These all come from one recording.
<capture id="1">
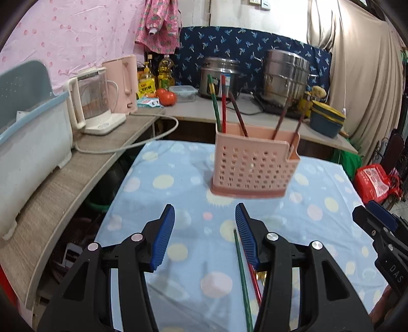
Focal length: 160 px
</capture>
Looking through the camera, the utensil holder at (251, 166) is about 296 mm away.
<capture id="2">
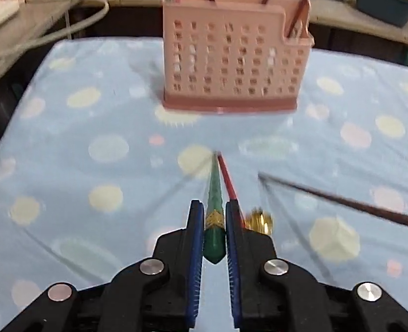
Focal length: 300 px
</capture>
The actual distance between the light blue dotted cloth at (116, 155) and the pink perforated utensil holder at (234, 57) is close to 177 mm.
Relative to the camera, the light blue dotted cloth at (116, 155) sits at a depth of 331 mm.
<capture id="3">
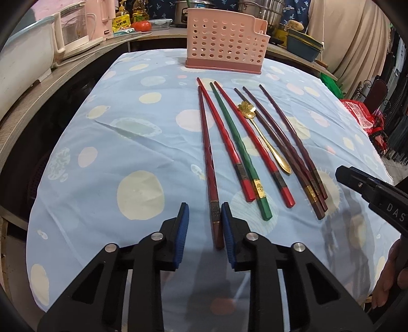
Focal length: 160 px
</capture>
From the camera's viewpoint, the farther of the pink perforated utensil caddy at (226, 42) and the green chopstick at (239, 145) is the pink perforated utensil caddy.
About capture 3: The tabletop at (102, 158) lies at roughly 148 mm from the camera.
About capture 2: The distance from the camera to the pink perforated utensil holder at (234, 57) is 336 mm.
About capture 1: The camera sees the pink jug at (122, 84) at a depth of 481 mm.
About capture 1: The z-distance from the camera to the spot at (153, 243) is 74 mm.
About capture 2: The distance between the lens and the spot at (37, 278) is 225 mm.
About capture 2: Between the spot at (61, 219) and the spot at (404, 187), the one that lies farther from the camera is the spot at (404, 187).
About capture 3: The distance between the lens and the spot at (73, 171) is 135 mm.
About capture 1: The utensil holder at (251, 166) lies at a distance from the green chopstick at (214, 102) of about 143 mm.
